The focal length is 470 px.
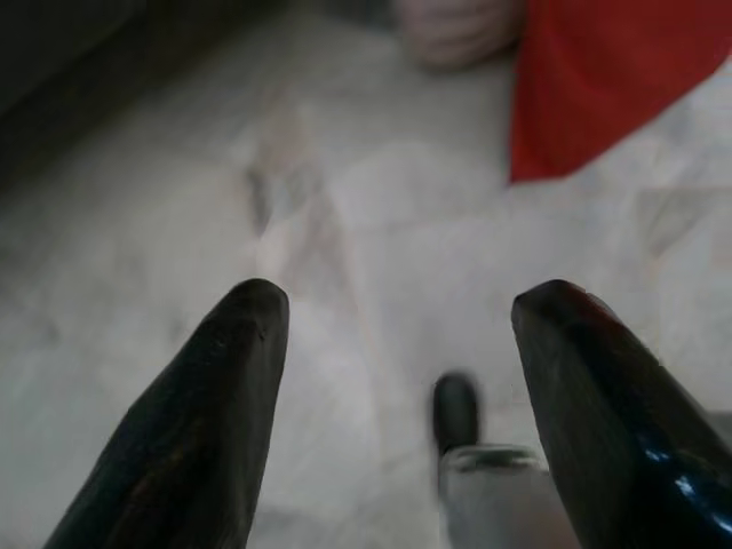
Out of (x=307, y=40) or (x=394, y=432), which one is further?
(x=307, y=40)

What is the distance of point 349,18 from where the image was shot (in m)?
0.818

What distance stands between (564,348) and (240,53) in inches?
34.87

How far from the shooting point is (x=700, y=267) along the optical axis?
641mm

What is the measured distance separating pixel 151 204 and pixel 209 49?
0.295m

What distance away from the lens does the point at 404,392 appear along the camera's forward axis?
642 mm

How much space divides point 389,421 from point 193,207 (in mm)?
474

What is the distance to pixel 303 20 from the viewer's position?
32.41 inches

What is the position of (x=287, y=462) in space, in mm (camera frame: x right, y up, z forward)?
(-113, -266, 643)

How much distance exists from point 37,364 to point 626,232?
0.979m

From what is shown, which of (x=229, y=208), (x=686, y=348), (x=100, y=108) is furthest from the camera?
(x=100, y=108)

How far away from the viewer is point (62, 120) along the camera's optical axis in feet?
2.817

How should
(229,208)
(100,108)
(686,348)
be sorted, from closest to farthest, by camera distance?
(686,348)
(229,208)
(100,108)

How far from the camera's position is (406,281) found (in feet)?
2.132

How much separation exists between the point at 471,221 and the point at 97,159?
27.00 inches

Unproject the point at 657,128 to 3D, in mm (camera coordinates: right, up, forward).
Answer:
(405, 201, 650)

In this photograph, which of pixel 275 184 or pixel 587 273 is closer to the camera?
pixel 587 273

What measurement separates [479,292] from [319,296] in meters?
0.224

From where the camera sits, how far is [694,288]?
2.100 ft

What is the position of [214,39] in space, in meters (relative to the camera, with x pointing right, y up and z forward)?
(-0.276, 0.415, 0.828)

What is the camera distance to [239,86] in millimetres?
811

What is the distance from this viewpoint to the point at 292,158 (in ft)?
2.410

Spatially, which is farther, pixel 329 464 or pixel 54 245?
pixel 54 245
